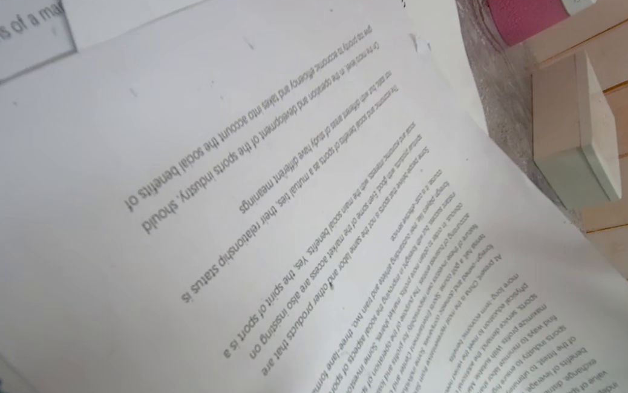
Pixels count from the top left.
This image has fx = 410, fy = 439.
| farther of point [265, 225] and point [559, 264] | point [559, 264] |
| spatial distance point [559, 264] to point [0, 238] (centimetres) | 25 |
| point [490, 291] / point [201, 100] distance (centimetres) | 17 |
